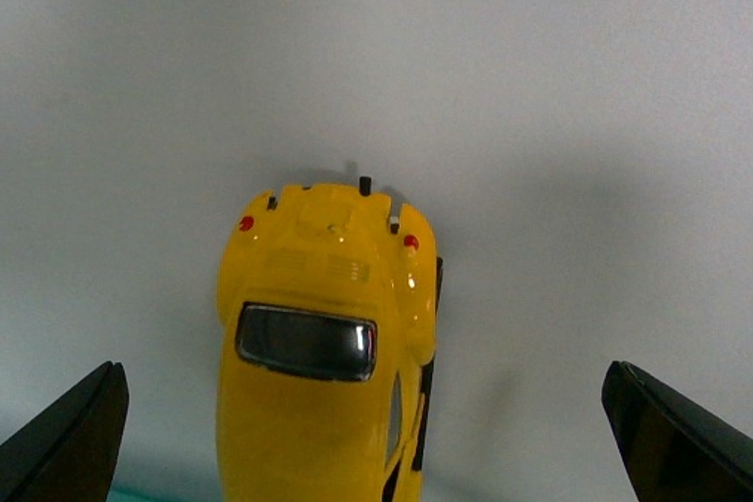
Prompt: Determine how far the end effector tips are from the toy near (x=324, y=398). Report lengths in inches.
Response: 0.4

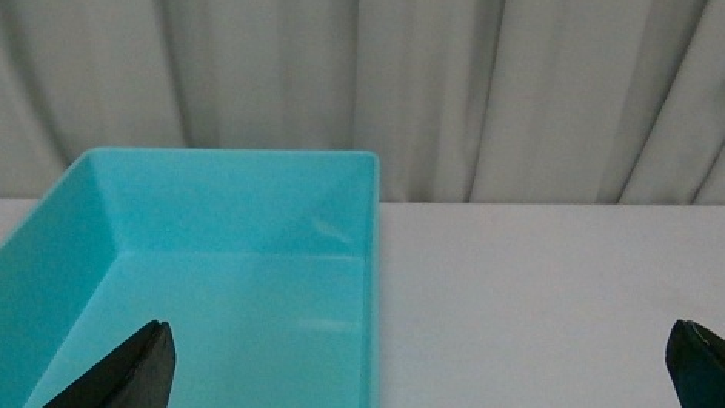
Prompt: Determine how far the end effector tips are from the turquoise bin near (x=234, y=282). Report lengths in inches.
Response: 17.3

